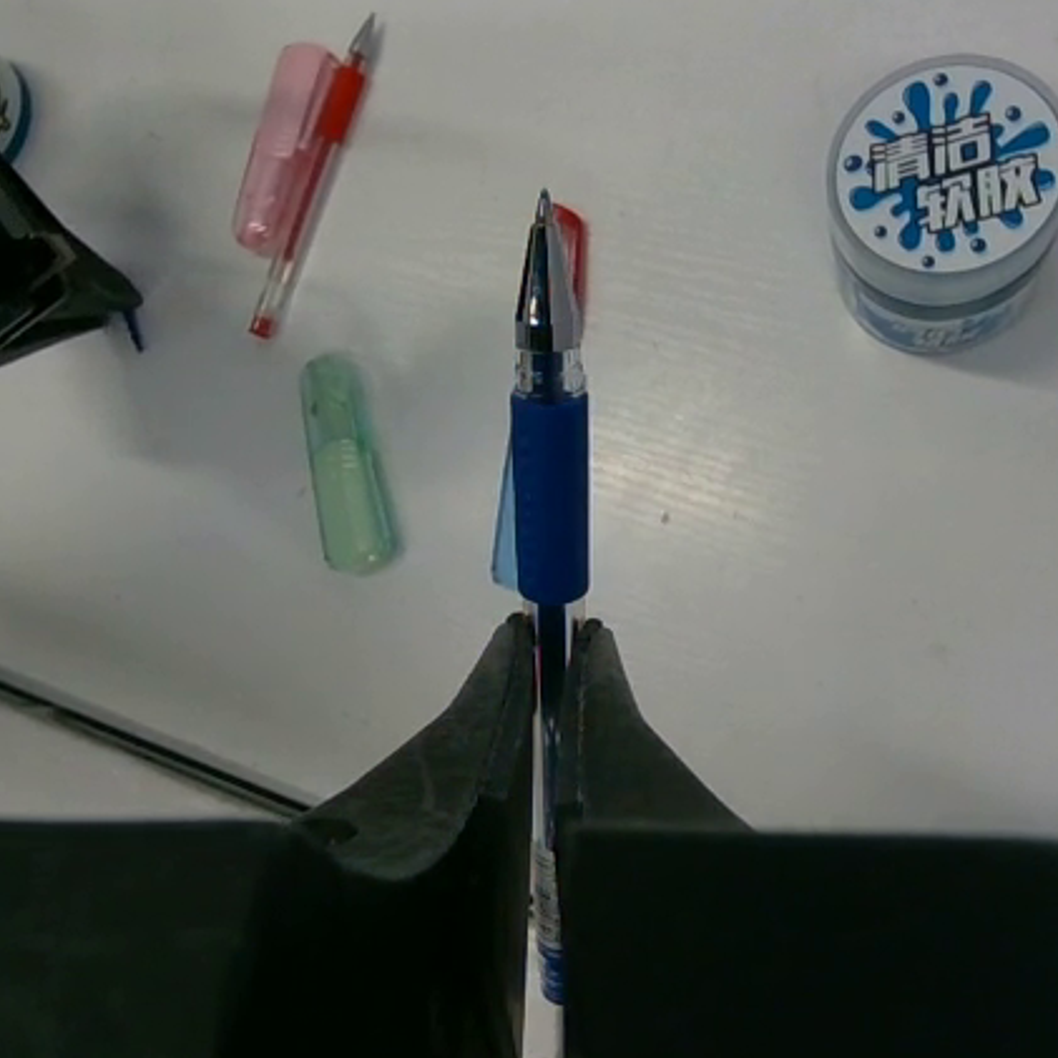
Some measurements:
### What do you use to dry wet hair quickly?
A hair dryer

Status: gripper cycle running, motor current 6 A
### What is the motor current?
6 A

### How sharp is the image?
Slightly soft and a bit grainy

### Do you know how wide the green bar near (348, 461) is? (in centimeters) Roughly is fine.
3 cm.

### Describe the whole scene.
A dark gripper holds a blue pen with its metal tip pointing away, above a white tabletop. On the table are a red pen, a pink case, a green case and a round jar with a blue and white lid bearing Chinese characters. Part of another dark object reaches in from the left edge.

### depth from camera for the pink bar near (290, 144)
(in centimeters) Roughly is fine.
39 cm.

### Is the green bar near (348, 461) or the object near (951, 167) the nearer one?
The object near (951, 167).

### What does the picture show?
A gripper holding an uncapped blue pen over a white table with a red pen, small translucent cases and a round jar.

